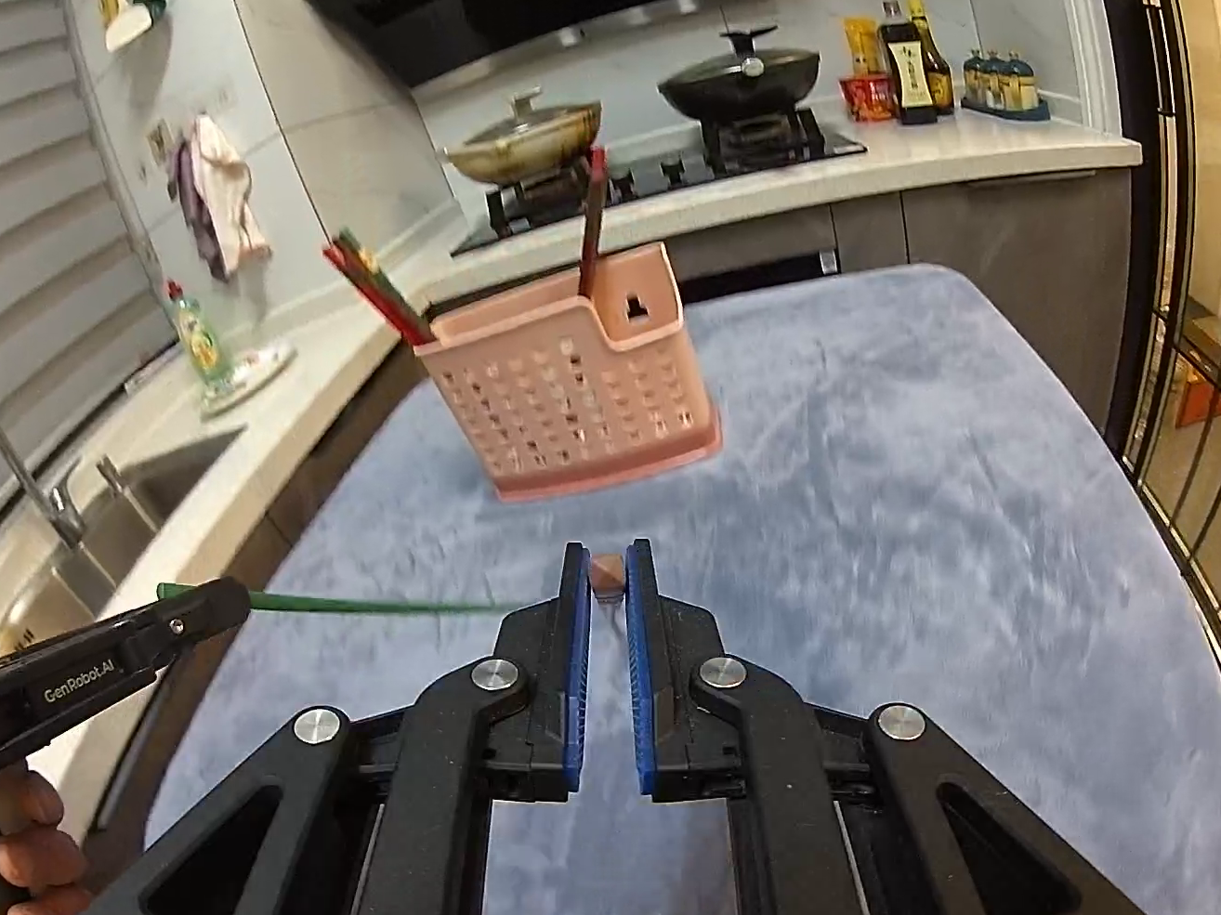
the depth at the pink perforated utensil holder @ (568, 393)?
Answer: 39 centimeters, roughly.
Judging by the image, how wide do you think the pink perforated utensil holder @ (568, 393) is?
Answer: My estimate is 18 centimeters.
